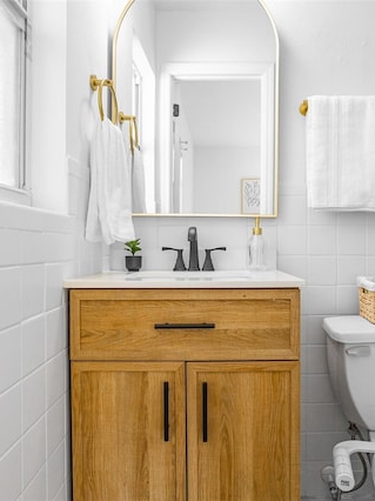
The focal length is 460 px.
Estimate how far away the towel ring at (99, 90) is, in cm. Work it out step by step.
Opposite edges: (101, 78), (114, 124)
Physical size: about 15.8 cm
Size in the image = sqrt((114 - 101)^2 + (124 - 78)^2) = 48 px
Distance = focal length * physical size / size in the image = 460 * 15.8 / 48 = 151.4 cm
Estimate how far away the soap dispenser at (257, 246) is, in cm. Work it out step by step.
Opposite edges: (258, 216), (256, 270)
Physical size: about 19.9 cm
Size in the image = sqrt((258 - 256)^2 + (270 - 216)^2) = 54 px
Distance = focal length * physical size / size in the image = 460 * 19.9 / 54 = 169.5 cm
